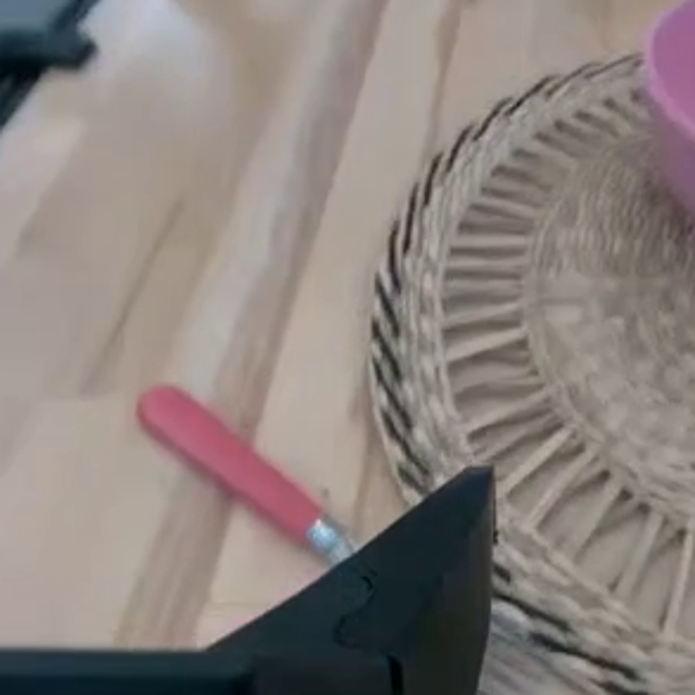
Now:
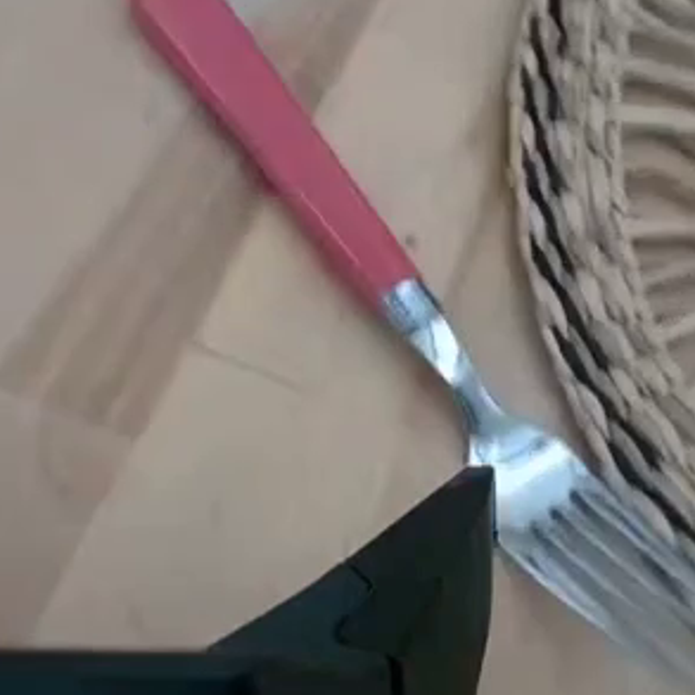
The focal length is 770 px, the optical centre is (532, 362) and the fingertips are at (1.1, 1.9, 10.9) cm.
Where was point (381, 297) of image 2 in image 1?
[307, 535]
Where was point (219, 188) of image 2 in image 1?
[208, 506]
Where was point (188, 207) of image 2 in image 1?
[193, 522]
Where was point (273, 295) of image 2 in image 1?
[251, 558]
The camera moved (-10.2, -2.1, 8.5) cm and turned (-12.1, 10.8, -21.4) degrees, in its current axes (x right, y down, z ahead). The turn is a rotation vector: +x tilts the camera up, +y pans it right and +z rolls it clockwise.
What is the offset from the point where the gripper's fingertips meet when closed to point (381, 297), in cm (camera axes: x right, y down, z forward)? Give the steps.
Match in image 1: (307, 535)
Lens distortion: small
Without the rotation = (307, 535) rotated by (12.1, -10.8, 21.4) degrees = (124, 252)
Parallax in x = 124 - 381 = -257 px
Pixels from centre = 124 - 532 = -408 px
Depth = (focal length * move right - pixels from centre * move ahead) / parallax = (770 * (-10.2) - (-408) * 8.5) / (-257) = (-7854 - (-3468)) / (-257) = -4386 / (-257) = 17.1 cm
Right of the camera = (x - centre x) * depth / focal length = (381 - 532) * 17.1 / 770 = -3.4 cm
Down from the camera = (y - centre y) * depth / focal length = (297 - 362) * 17.1 / 770 = -1.4 cm
From the fingertips = (right, down, depth) - fingertips = (-3.4, -1.4, 17.1) - (1.1, 1.9, 10.9) = (-4.5, -3.3, 6.2) cm
Between the fingers? no
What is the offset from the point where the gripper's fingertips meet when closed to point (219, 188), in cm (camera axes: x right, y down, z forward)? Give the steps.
Match in image 1: (208, 506)
Lens distortion: small
Without the rotation = (208, 506) rotated by (12.1, -10.8, 21.4) degrees = (20, 181)
Parallax in x = 20 - 219 = -199 px
Pixels from centre = 20 - 532 = -512 px
Depth = (focal length * move right - pixels from centre * move ahead) / parallax = (770 * (-10.2) - (-512) * 8.5) / (-199) = (-7854 - (-4352)) / (-199) = -3502 / (-199) = 17.6 cm
Right of the camera = (x - centre x) * depth / focal length = (219 - 532) * 17.6 / 770 = -7.2 cm
Down from the camera = (y - centre y) * depth / focal length = (188 - 362) * 17.6 / 770 = -4.0 cm
From the fingertips = (right, down, depth) - fingertips = (-7.2, -4.0, 17.6) - (1.1, 1.9, 10.9) = (-8.3, -5.9, 6.7) cm
Between the fingers? no
